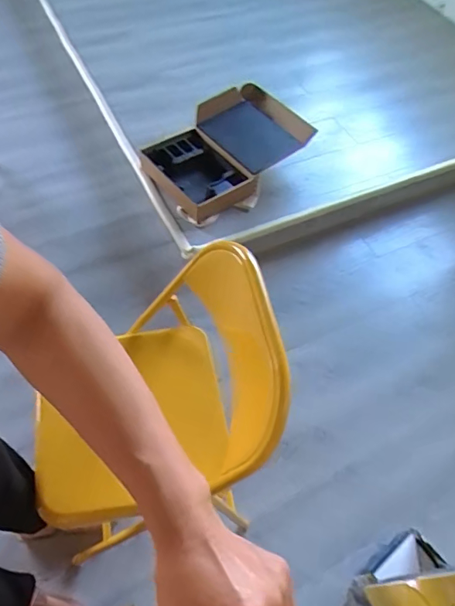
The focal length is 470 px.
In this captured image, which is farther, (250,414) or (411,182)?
(411,182)

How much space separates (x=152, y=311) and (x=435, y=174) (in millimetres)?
1361

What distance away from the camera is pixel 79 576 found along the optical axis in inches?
44.89

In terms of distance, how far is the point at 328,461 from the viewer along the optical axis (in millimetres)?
1324

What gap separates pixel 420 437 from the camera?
52.72 inches

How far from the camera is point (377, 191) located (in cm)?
173.1

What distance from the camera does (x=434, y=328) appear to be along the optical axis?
5.114ft

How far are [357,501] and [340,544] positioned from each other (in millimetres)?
126

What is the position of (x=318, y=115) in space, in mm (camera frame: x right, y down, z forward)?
(379, -781, 1939)

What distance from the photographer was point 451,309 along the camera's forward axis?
158.5 cm

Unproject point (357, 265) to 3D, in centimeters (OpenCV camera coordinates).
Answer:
(47.0, -13.5, 167.8)

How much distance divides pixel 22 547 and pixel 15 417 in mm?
330

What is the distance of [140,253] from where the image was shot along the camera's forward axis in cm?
169.6

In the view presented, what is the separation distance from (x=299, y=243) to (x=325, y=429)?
712 mm

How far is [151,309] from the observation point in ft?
3.355

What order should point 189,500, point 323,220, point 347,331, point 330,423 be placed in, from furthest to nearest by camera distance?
1. point 323,220
2. point 347,331
3. point 330,423
4. point 189,500

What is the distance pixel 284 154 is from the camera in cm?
173.9

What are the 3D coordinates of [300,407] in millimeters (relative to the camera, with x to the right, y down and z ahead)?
(217, 312, 1383)

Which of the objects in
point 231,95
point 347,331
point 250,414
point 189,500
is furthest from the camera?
point 231,95

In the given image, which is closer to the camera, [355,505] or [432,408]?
[355,505]

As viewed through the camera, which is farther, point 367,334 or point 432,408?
point 367,334

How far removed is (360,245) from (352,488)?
896 mm

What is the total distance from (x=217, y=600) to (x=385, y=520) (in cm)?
109.9
